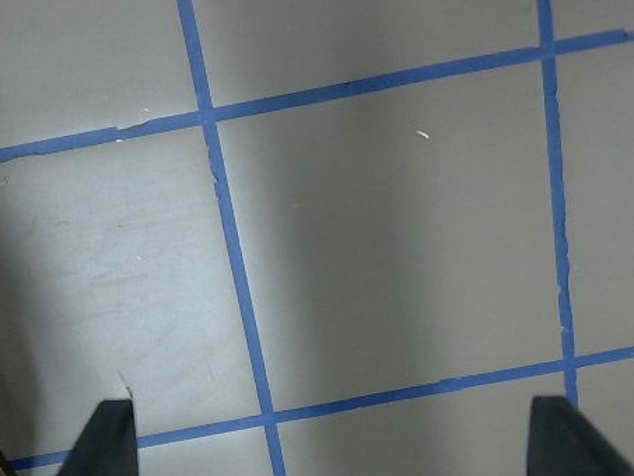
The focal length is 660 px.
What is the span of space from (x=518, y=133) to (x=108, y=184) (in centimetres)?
29.1

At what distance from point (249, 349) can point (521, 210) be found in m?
0.225

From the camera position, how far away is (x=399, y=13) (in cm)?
44.5

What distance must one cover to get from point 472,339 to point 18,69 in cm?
37.9

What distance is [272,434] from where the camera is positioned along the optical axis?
0.513m

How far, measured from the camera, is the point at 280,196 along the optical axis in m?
0.468

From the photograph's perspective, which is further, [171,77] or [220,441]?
[220,441]

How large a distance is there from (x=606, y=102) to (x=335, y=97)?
191 millimetres

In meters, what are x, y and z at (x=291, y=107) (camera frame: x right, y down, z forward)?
(-0.018, -0.090, 0.453)

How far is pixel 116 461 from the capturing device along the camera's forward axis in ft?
0.401

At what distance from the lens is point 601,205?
48.9cm

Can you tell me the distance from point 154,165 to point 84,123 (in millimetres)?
55

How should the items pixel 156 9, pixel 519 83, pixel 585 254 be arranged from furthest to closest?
pixel 585 254 → pixel 519 83 → pixel 156 9

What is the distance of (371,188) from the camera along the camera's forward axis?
1.548 feet

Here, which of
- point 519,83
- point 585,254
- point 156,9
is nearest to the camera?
point 156,9

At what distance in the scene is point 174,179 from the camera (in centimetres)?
45.9

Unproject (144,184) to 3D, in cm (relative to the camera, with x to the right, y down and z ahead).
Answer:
(-12.1, -3.8, 45.7)

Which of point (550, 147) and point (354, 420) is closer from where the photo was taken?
point (550, 147)

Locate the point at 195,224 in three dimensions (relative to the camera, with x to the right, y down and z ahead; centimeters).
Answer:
(-8.8, -1.0, 46.8)

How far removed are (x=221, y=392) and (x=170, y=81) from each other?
23.4cm

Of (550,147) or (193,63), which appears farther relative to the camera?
(550,147)

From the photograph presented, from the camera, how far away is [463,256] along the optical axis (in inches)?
19.29

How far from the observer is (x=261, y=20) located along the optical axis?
1.438ft
